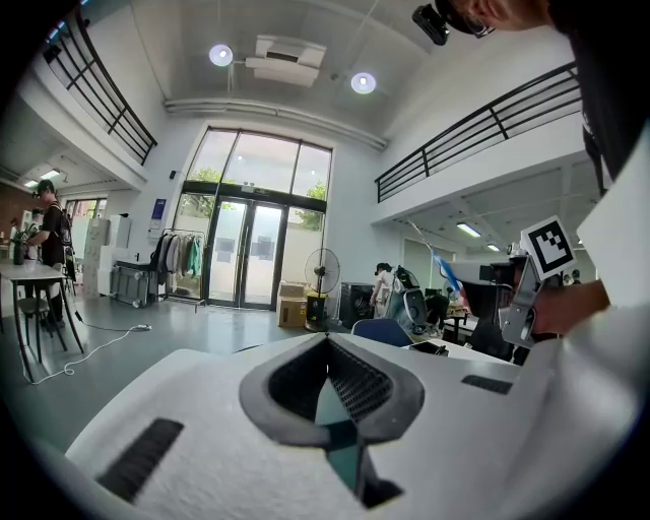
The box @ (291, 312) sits two hundred sixty-six centimetres from the camera.
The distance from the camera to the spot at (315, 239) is three hundred seventy-seven centimetres.
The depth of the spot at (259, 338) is one hundred ninety-five centimetres.
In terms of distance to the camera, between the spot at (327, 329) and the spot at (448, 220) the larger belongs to the spot at (448, 220).
